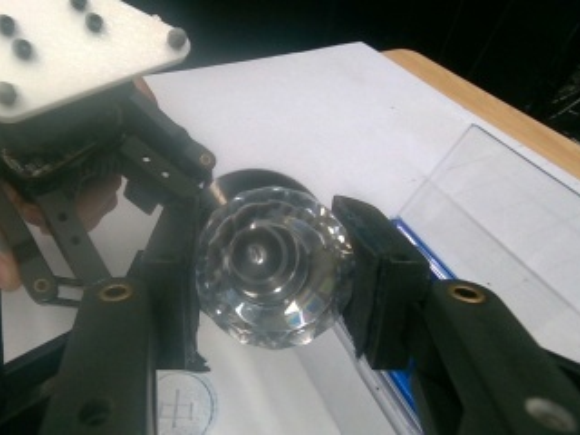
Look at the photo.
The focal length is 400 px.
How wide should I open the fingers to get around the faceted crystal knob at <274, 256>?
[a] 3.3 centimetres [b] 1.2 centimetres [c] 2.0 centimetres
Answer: a
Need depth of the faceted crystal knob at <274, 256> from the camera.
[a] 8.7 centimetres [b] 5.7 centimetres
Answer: a
